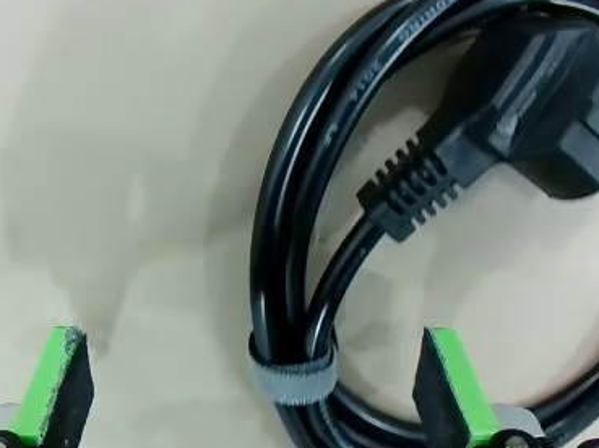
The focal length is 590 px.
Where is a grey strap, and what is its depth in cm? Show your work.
Pixel: (291, 379)
Edges: (252, 369), (337, 379)
Apparent size = sqrt((337 - 252)^2 + (379 - 369)^2) = 86 px
Actual size ≈ 2.1 cm
Distance = focal length * actual size / apparent size = 590 * 2.1 / 86 = 14.4 cm
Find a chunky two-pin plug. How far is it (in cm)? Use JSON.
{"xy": [538, 130], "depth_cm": 10.6}
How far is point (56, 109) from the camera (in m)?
0.131
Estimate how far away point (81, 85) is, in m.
0.130
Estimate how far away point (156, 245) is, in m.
0.144
